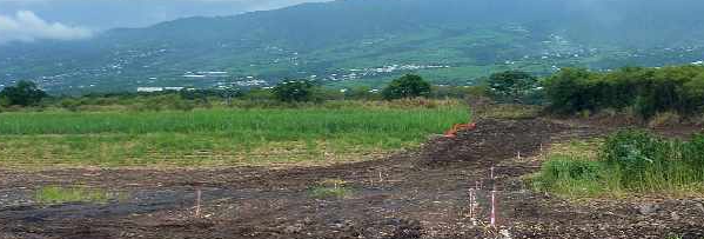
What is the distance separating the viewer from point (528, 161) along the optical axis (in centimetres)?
1492

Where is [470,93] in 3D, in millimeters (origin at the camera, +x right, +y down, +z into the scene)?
(7243, -1583, 46057)

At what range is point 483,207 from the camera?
7.76 metres

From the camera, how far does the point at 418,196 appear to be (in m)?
9.81

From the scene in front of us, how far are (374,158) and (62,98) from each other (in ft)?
129

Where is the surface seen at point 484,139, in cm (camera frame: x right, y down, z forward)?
(376, 56, 2131)

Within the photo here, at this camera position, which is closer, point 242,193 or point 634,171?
point 634,171

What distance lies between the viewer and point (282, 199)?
407 inches

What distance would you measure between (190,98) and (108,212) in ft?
136

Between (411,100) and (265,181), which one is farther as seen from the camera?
(411,100)

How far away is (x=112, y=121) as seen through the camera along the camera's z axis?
28.5 meters

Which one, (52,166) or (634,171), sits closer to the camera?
(634,171)

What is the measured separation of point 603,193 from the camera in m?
7.75

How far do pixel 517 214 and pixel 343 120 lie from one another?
65.1 ft

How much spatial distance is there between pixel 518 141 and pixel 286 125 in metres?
8.95

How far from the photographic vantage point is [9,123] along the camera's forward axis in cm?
2856

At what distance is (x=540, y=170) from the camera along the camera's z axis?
12.8 metres

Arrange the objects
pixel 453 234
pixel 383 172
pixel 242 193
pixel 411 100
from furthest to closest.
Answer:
pixel 411 100
pixel 383 172
pixel 242 193
pixel 453 234

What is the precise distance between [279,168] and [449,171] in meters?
3.72

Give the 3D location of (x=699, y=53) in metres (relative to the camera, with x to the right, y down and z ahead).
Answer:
(31.81, -6.06, 67.09)

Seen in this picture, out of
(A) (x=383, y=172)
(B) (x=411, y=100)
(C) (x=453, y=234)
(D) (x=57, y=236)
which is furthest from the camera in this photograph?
(B) (x=411, y=100)

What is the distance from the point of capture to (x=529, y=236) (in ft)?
17.5

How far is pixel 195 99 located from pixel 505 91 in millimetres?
19087
